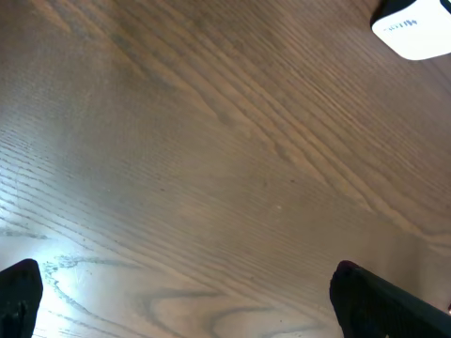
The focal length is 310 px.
L/R of the white barcode scanner w.r.t. gripper:
right
the white barcode scanner distance along gripper axis:
11.1 inches
